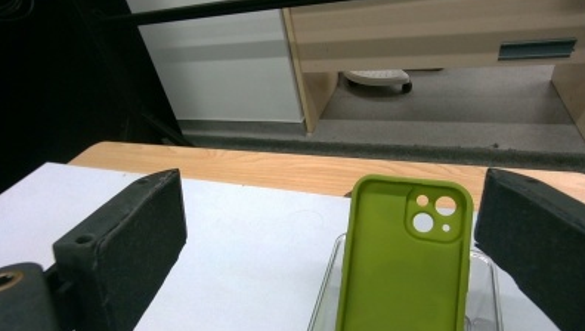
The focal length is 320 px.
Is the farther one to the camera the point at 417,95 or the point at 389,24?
the point at 417,95

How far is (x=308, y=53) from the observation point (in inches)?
55.41

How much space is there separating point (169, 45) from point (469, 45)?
4.426 feet

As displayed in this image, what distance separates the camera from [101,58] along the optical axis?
4.414 ft

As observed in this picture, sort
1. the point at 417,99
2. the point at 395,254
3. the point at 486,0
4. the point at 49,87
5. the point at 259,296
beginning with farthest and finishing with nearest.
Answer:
the point at 417,99
the point at 49,87
the point at 486,0
the point at 259,296
the point at 395,254

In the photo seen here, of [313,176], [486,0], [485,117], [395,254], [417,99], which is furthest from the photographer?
[417,99]

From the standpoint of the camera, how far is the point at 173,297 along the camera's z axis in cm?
30.5

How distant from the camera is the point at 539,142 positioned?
128.6 cm

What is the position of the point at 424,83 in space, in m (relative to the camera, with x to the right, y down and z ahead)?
(0.778, -0.482, 1.855)

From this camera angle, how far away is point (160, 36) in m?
1.58

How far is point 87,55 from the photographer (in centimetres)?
136.4

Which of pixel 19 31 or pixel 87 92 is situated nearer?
pixel 19 31

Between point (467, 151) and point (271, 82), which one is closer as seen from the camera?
point (467, 151)

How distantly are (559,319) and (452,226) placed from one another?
14.3 cm

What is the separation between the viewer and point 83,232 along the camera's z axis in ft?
0.20

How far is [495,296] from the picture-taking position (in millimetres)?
247

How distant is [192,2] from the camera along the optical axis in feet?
4.55

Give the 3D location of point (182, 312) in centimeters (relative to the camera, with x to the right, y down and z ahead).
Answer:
(-9.9, 13.2, 29.1)

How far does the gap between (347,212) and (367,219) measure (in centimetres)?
12.4

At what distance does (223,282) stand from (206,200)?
0.427 ft

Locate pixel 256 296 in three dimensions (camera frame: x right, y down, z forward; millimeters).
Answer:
(-32, 117, 289)

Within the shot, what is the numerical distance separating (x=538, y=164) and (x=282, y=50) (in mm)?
1127

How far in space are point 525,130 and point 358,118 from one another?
29.39 inches
